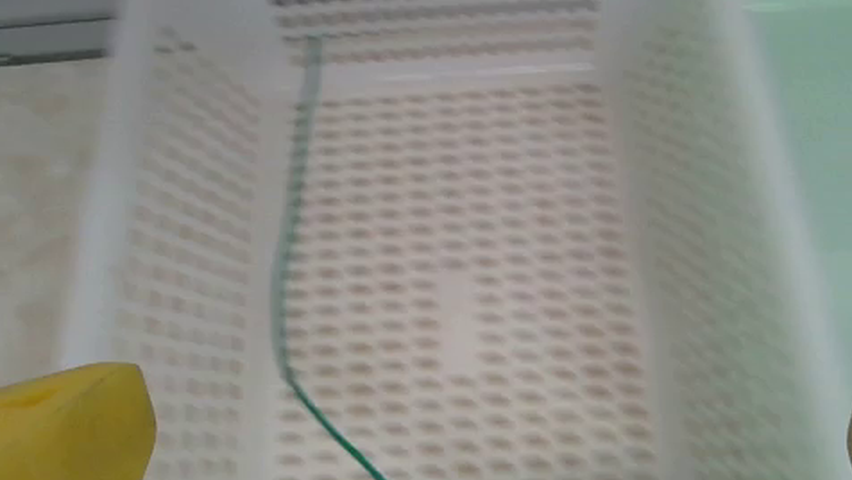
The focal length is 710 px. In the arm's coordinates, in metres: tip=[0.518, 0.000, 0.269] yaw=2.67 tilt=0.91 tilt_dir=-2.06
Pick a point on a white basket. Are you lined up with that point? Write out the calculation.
White basket: at (553, 307)
Going straight down, the gripper lands at: (481, 465)
Offset right in the image ≈ 0.034 m
Offset up in the image ≈ 0.071 m
Image right, in the arm's axes = (cos(yaw), sin(yaw)) = (cos(2.67), sin(2.67)) = (-0.891, 0.454)
Image up, in the arm's axes = (-sin(yaw), cos(yaw)) = (-0.454, -0.891)
Move = offset right · image right + offset up · image up = 0.034 · (-0.891, 0.454) + 0.071 · (-0.454, -0.891) = (-0.063, -0.048) m
Goal = tip + move = (0.518, 0.000) + (-0.063, -0.048) = (0.455, -0.048) m
Distance to move = √((-0.063)² + (-0.048)²) = 0.079 m
Lined up (within 0.02 m)? 0.079 ≥ 0.02, so no
